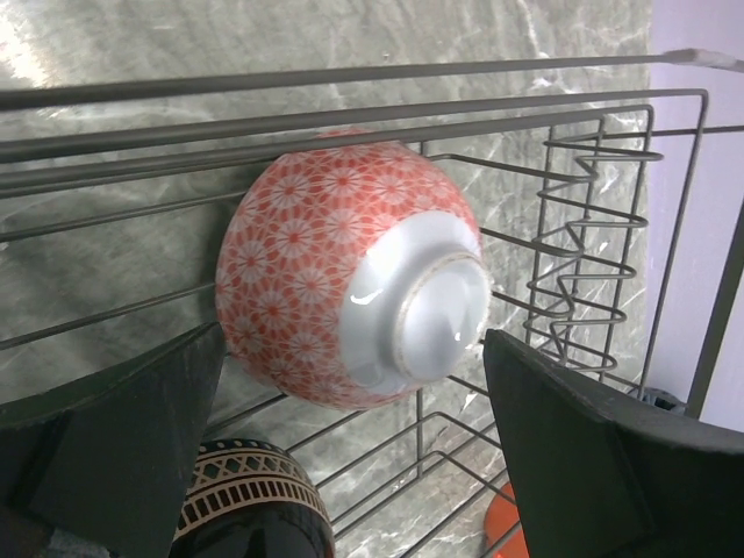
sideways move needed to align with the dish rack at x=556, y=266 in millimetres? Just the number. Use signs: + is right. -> 155
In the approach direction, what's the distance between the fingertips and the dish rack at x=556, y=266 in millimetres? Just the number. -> 166
